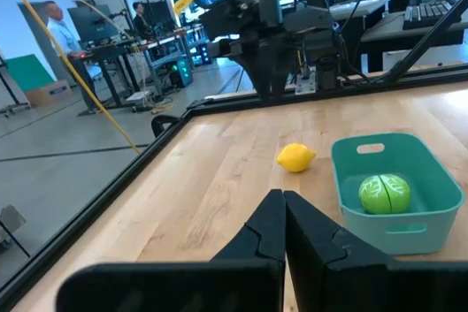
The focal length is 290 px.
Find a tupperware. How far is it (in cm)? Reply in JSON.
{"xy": [408, 230], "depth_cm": 25.7}
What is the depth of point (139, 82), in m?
3.992
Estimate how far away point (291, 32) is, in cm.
33.0
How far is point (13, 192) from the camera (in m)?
2.386
